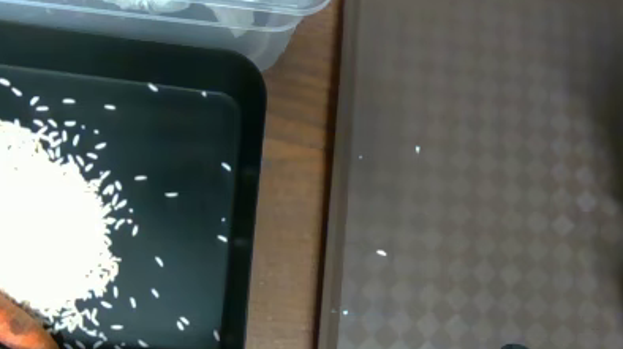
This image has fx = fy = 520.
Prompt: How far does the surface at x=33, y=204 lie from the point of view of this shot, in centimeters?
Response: Depth: 27.6 centimeters.

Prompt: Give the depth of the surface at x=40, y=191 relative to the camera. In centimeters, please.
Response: I'd say 27.9 centimeters.

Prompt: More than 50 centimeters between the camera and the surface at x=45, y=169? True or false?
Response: False.

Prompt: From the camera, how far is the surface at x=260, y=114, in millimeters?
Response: 298 millimeters from the camera.

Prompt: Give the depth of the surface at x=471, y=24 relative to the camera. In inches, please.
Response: Close to 14.6 inches.

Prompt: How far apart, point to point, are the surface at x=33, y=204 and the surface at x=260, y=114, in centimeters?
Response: They're about 14.0 centimeters apart.

